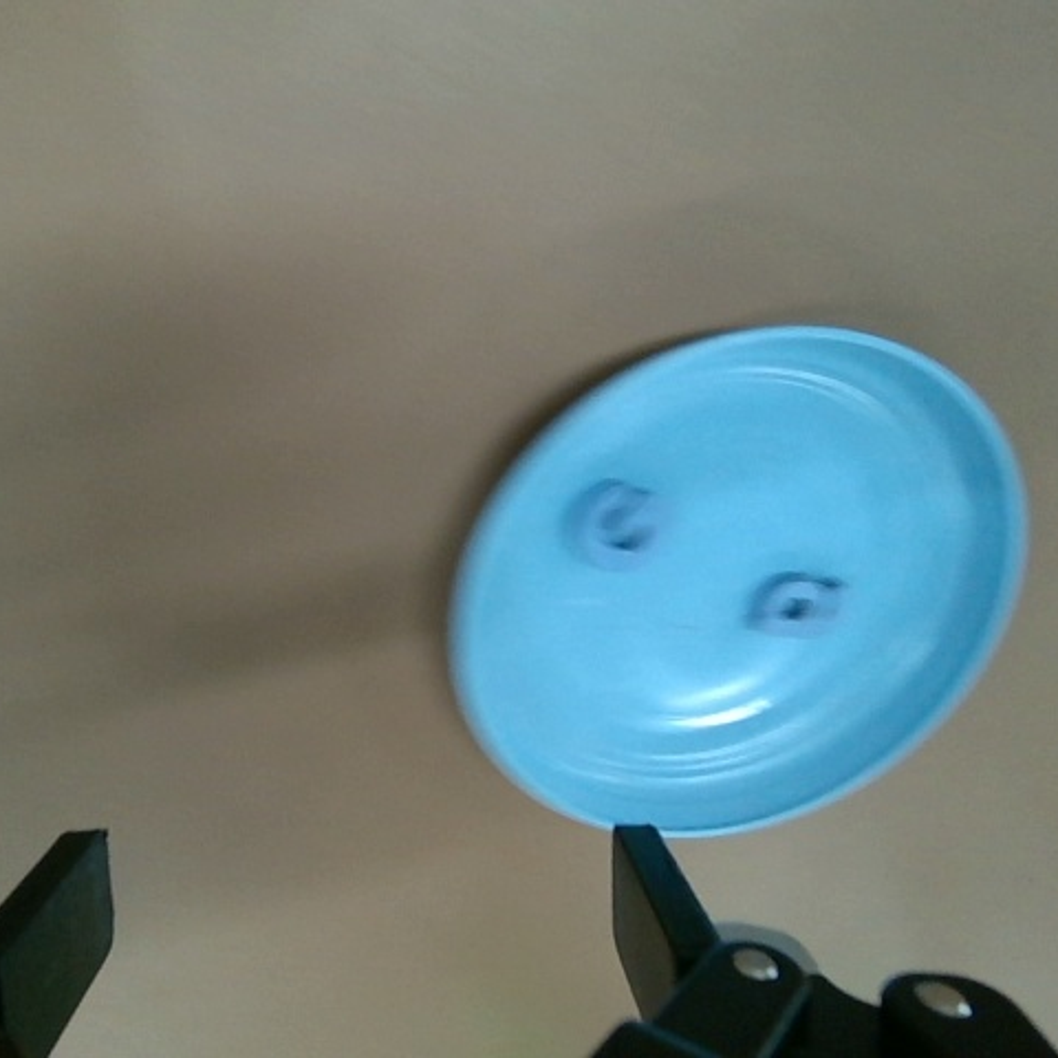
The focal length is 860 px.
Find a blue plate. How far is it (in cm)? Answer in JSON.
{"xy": [909, 728], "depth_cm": 32.2}
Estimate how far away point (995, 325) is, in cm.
28.3
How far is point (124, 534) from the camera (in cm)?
27.9
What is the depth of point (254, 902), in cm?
35.1
